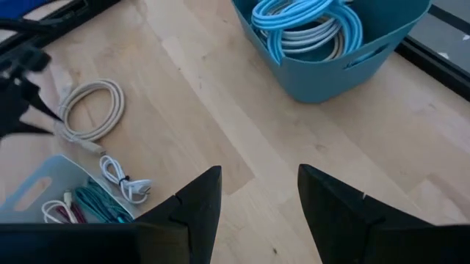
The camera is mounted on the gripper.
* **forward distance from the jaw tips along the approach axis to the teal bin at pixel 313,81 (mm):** 209
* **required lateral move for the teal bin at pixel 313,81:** right
